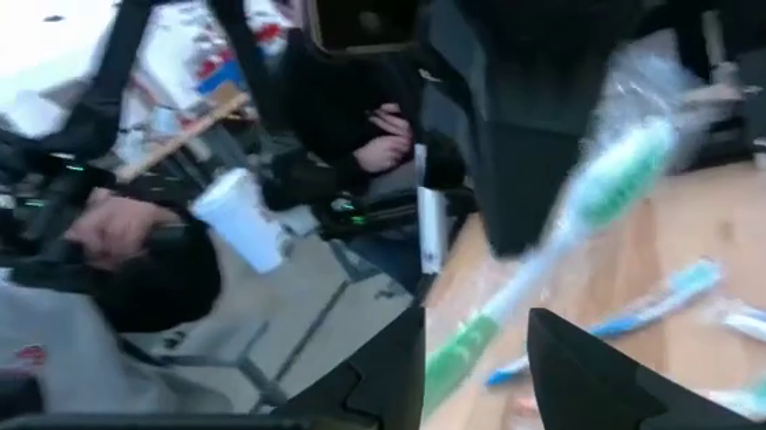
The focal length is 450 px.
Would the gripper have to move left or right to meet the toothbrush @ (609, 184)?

Right

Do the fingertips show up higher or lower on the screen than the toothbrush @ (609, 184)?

Lower

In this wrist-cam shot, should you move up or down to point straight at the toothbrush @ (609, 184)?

Up

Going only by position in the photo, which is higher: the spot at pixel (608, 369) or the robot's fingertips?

The robot's fingertips

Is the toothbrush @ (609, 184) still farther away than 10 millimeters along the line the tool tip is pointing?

Yes

